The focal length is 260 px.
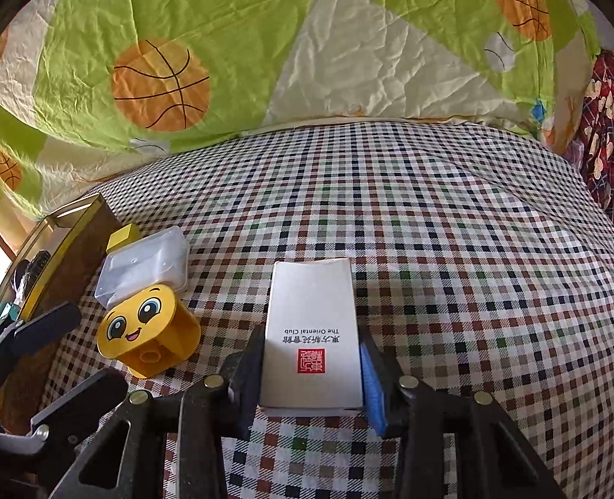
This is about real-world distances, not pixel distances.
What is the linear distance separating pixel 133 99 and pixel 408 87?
382 millimetres

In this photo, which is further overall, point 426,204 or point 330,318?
point 426,204

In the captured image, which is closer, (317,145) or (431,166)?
(431,166)

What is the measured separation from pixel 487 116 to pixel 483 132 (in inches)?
1.81

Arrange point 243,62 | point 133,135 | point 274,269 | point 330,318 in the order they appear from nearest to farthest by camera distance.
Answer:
1. point 330,318
2. point 274,269
3. point 243,62
4. point 133,135

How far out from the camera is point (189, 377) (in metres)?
0.121

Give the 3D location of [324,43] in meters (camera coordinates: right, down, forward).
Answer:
(0.021, -0.254, 0.241)

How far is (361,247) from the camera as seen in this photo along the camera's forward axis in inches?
6.74

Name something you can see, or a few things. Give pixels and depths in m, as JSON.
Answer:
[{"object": "red seal", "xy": [312, 361], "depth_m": 0.095}]

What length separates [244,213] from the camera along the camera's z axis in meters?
0.218

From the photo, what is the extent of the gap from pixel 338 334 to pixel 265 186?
0.592 ft

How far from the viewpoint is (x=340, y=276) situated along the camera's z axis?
12.3 cm

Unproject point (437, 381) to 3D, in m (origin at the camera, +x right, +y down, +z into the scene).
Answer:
(0.064, 0.064, 0.102)

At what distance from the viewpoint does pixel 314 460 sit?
3.38 inches

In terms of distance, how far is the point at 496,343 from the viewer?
108mm

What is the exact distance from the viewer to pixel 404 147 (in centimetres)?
25.9

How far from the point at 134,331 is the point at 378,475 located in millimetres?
140

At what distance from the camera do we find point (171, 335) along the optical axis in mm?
115
